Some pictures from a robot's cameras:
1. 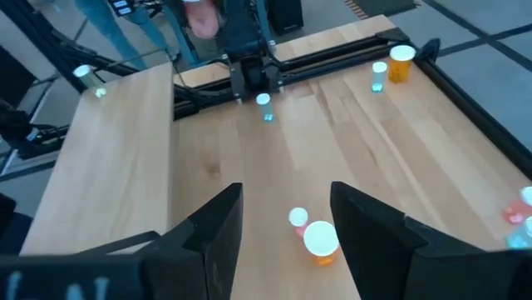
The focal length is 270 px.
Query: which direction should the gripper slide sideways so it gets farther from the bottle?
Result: Left.
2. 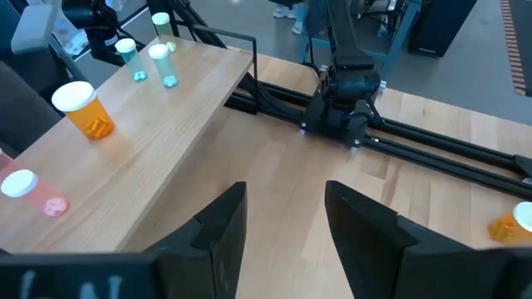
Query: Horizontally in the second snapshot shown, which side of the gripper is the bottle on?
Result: Left.
